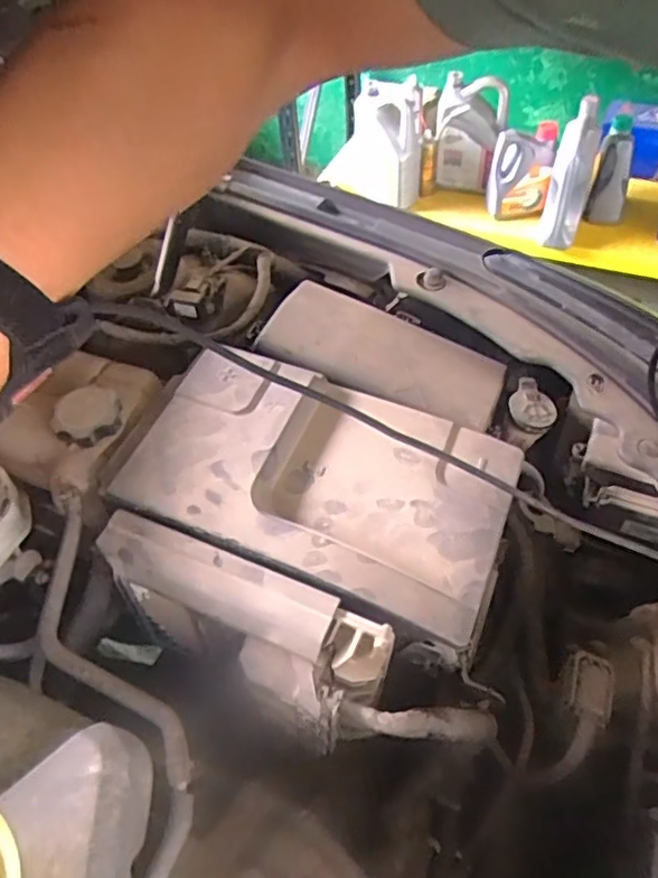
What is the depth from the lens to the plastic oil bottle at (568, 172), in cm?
163.2
